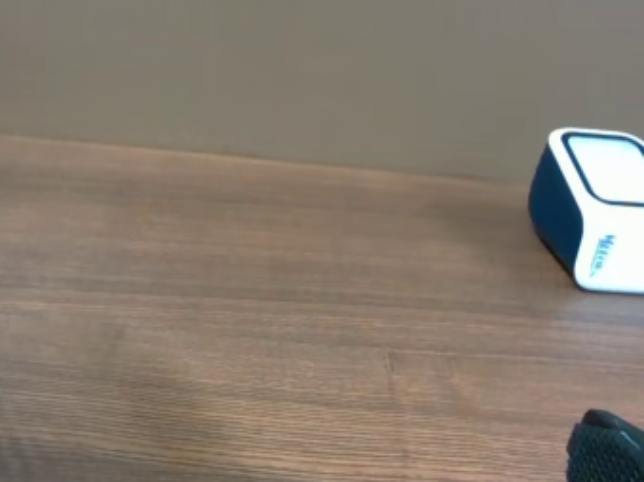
How far ahead of the fingertips is the scanner at (612,213), measured along the gripper's pointing direction, in millimeters? Format: JSON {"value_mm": 333}
Quick one: lateral offset from the jaws to the scanner at (612,213), in millimeters? Format: JSON Use signs: + is left. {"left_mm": -259}
